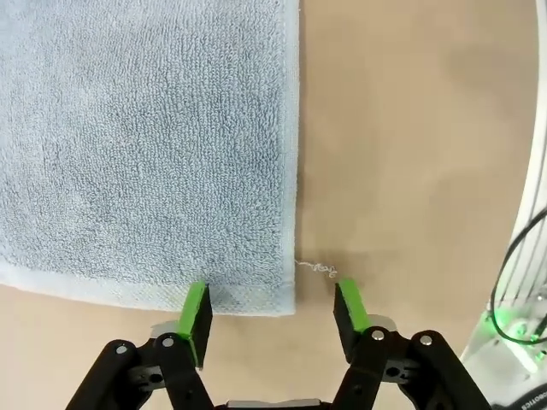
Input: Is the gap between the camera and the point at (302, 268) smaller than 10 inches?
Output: Yes.
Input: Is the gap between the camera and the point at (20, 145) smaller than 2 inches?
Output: No.
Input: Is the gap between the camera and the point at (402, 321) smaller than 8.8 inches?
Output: Yes.
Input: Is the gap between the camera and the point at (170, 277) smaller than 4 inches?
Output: No.
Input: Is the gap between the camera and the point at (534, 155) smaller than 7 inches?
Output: No.
